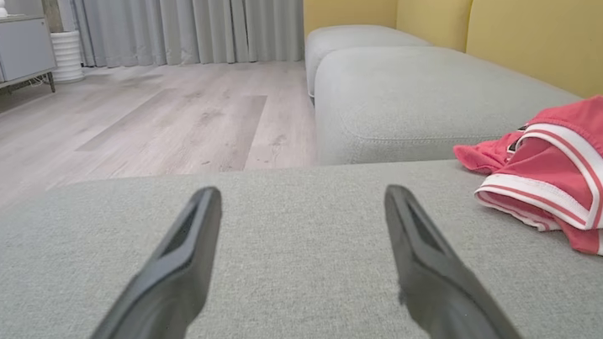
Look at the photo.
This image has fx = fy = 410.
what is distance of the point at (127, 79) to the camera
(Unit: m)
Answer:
3.09
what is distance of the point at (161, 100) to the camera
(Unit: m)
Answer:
2.44
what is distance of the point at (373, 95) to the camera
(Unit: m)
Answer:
0.88
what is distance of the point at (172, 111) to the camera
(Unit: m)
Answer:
2.21
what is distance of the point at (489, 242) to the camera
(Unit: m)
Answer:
0.31
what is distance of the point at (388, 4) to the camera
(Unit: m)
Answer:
2.76
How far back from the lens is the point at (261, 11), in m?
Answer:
3.60
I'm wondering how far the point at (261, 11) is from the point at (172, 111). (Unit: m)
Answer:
1.80
